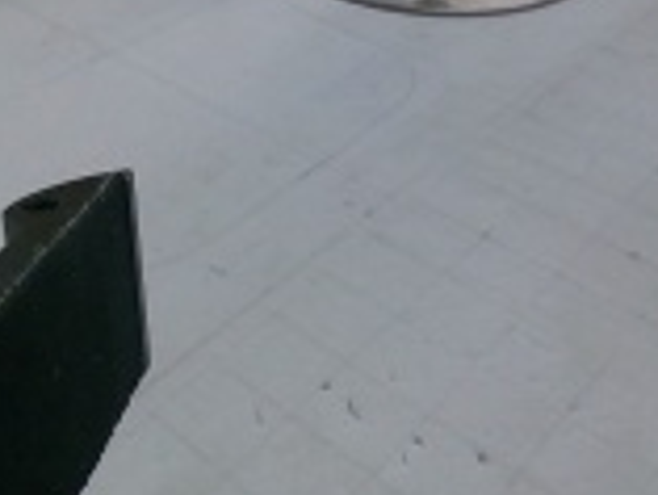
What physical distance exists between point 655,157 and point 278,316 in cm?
13.4

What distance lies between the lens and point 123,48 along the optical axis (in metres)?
0.332

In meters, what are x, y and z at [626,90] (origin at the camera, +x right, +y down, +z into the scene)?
(0.105, -0.055, 0.310)

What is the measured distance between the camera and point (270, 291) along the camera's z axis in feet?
0.787

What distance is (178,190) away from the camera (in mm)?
271

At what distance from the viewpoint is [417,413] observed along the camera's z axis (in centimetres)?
21.1

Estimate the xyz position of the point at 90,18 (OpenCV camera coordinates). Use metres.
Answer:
(-0.090, -0.087, 0.348)

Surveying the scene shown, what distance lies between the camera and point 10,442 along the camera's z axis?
7.8 centimetres

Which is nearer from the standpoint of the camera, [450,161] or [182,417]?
[182,417]

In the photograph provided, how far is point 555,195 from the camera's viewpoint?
26.7 cm

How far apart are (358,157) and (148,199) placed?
64 millimetres

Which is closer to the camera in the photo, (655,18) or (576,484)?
(576,484)

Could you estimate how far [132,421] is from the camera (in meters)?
0.211

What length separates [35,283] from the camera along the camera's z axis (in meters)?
0.083

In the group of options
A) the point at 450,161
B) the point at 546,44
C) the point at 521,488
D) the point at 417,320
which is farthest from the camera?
the point at 546,44

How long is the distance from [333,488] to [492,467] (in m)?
0.035

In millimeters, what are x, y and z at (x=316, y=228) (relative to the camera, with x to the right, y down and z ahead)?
(-3, -6, 258)

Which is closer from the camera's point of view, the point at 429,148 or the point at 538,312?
the point at 538,312

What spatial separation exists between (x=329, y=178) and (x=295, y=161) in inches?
0.55

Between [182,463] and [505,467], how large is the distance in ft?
0.229

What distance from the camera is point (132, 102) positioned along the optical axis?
306 millimetres

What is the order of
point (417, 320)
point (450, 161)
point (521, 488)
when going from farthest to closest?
point (450, 161)
point (417, 320)
point (521, 488)

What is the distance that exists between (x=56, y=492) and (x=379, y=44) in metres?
0.269
